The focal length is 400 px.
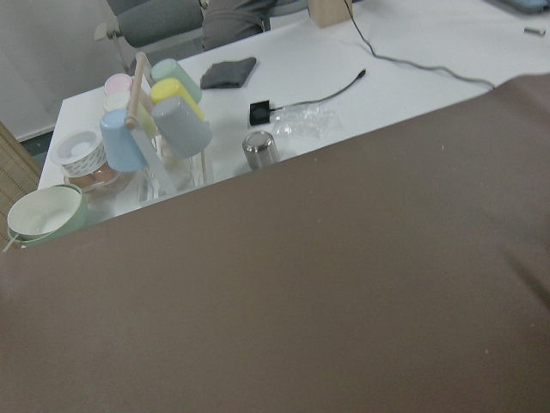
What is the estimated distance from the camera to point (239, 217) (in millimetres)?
501

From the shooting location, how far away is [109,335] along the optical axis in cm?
42.5

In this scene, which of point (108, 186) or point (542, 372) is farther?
point (108, 186)

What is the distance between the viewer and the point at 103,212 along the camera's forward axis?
665 millimetres

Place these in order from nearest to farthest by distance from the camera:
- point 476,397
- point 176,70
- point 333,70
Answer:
1. point 476,397
2. point 176,70
3. point 333,70

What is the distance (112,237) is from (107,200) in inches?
7.05

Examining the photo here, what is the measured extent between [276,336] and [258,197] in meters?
0.194

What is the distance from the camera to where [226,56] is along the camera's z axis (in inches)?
41.73

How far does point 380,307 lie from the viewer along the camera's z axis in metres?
0.378

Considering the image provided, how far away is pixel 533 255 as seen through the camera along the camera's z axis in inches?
14.92

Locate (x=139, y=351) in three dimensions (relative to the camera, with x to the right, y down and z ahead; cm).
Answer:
(-13.7, 14.4, 40.4)

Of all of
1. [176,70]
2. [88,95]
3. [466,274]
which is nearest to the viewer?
[466,274]

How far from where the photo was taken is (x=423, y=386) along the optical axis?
324 millimetres

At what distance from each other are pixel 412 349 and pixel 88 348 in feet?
1.061

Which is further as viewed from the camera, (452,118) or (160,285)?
(452,118)

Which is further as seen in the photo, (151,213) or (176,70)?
(176,70)

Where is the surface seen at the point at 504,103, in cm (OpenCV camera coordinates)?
(30.5, -14.1, 53.3)

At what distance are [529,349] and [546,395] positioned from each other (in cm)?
3.6

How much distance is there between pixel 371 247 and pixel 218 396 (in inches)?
8.27

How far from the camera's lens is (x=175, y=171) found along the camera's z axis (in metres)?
0.675

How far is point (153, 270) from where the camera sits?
47.2 cm

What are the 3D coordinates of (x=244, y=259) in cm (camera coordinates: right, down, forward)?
(-3.5, 5.7, 45.3)

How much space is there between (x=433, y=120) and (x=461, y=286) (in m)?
0.259
